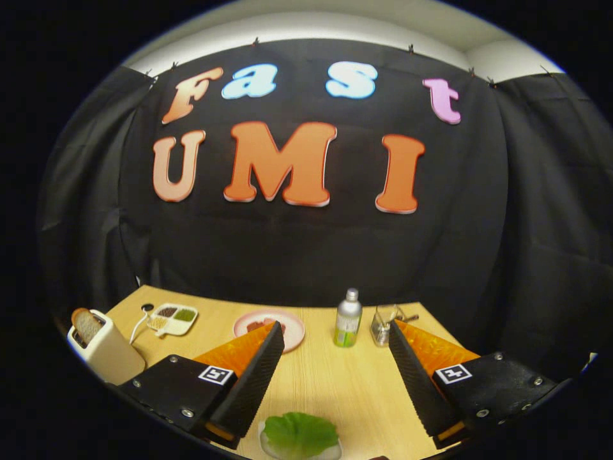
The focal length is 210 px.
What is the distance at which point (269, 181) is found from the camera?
67.7cm

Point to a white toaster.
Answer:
(106, 348)

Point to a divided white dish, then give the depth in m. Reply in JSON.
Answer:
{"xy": [173, 317], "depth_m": 0.486}

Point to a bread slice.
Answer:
(86, 324)

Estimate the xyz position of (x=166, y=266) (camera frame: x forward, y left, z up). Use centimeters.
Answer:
(82.6, 67.7, -18.6)

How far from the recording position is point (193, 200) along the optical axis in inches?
28.48

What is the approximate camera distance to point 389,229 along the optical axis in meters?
0.672

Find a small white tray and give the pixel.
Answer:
[333, 452]

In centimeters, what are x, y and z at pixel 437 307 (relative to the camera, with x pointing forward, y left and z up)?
(70.6, -54.4, -38.0)

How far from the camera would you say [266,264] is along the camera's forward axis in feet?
2.407

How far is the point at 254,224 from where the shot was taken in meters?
0.710

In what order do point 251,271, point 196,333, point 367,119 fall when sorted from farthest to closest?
point 251,271 → point 367,119 → point 196,333

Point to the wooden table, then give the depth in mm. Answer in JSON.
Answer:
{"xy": [333, 383], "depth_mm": 314}

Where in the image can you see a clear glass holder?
(385, 323)

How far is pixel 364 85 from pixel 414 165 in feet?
1.341

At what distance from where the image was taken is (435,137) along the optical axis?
0.600 meters

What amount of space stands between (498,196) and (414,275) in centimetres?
57.1

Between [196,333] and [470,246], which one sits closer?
[196,333]

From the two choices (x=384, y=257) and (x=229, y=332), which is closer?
(x=229, y=332)

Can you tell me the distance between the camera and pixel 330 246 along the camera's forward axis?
69.8 centimetres

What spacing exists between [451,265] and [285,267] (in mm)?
646

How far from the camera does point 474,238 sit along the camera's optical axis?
65.3 cm

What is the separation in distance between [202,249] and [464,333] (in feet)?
4.276
